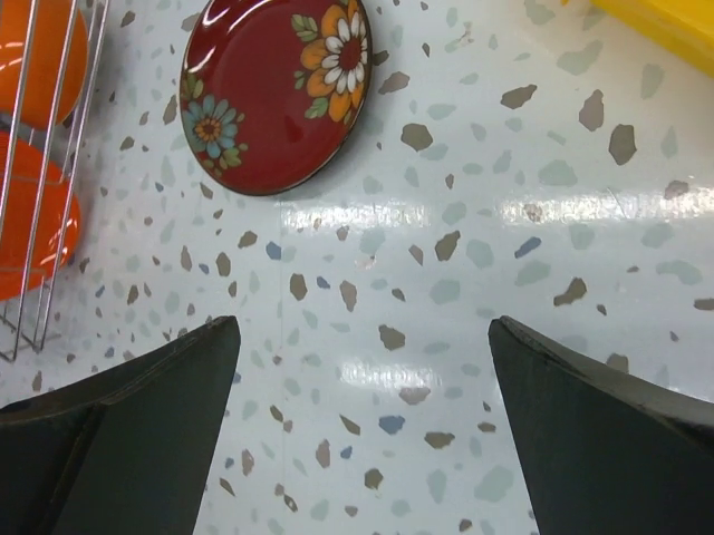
Best lateral move for the gripper to line up with the orange plate at (28, 158): left.
As seen in the photo, from the orange bowl at (38, 116) the gripper is off to the right.
